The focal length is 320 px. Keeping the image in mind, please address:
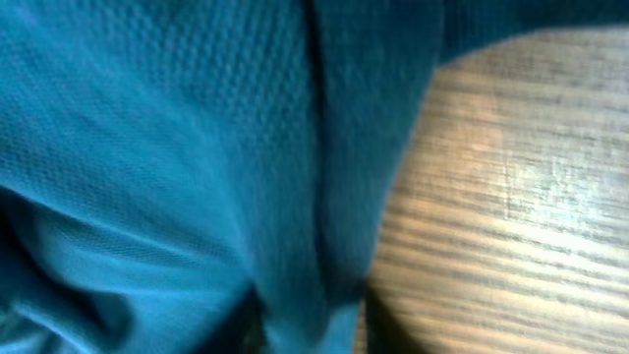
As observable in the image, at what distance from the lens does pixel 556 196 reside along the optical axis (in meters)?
0.07

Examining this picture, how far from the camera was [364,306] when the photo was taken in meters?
0.09

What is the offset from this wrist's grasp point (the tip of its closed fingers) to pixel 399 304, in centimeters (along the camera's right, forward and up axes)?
(2.6, 0.0, -0.4)

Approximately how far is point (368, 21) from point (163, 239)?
7.5 centimetres

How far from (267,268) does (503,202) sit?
0.06m

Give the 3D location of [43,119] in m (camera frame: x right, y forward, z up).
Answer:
(-0.062, 0.072, 0.013)

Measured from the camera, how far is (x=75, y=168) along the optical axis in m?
0.08

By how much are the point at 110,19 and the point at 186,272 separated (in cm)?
6.8

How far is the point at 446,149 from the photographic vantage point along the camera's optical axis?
65 mm

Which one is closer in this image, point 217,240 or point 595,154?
point 595,154

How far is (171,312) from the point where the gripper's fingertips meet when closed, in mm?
52

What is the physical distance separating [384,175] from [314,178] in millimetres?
15

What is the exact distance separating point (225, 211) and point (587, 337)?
0.350 ft

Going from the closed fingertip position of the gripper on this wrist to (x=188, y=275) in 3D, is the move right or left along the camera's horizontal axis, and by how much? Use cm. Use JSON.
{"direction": "left", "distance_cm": 3.7}

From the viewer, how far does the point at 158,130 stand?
0.07 m

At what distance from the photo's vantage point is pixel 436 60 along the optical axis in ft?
0.19

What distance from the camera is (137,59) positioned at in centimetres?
5.8

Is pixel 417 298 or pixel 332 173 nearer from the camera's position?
pixel 332 173

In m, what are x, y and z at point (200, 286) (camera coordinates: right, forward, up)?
(-0.035, 0.097, -0.033)

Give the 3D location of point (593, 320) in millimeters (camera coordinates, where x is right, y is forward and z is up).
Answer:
(75, 85, -39)

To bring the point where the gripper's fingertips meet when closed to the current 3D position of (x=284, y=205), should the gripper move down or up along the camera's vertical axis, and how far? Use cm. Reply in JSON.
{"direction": "up", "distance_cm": 2.8}

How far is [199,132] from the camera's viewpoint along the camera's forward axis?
66 millimetres

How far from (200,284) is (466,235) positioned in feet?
0.25

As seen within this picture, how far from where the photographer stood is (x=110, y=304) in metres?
0.11

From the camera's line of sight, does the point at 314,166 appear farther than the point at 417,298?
No
